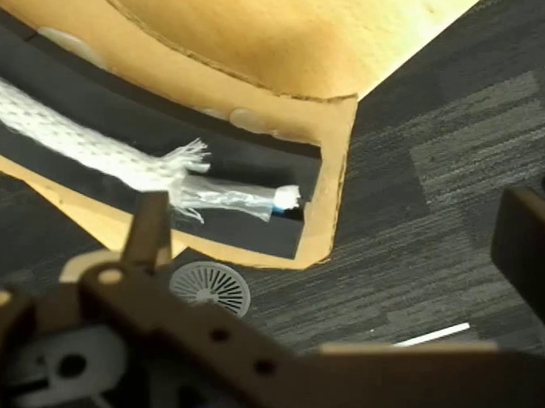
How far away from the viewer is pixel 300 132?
34.4 cm

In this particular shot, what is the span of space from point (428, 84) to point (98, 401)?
4.598 ft

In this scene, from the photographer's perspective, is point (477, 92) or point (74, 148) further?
point (477, 92)

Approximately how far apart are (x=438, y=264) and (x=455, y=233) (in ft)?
0.330

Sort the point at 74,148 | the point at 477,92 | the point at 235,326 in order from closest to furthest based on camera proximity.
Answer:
the point at 235,326 < the point at 74,148 < the point at 477,92

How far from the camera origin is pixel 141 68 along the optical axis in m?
0.335

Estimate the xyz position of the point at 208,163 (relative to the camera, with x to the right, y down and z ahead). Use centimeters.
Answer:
(-3.6, -2.3, 32.9)

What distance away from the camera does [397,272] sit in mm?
1650

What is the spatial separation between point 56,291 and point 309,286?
1.586 m

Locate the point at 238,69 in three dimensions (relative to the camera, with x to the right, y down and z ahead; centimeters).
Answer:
(-2.1, -8.4, 36.3)

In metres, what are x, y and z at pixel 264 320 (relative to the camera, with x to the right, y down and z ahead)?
(-0.024, 0.338, 1.724)

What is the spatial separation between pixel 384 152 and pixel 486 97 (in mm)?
267

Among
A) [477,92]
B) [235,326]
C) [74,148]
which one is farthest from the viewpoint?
[477,92]

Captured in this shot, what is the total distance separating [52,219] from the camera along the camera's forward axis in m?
1.435

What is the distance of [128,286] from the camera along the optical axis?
0.351ft

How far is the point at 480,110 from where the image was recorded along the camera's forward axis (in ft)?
4.702

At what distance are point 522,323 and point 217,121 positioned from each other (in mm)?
1607

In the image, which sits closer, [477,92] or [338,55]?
[338,55]

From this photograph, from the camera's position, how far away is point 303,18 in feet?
1.139

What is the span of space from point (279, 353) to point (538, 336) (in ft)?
5.989

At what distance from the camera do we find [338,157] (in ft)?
1.144

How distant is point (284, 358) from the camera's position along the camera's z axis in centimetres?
8.5
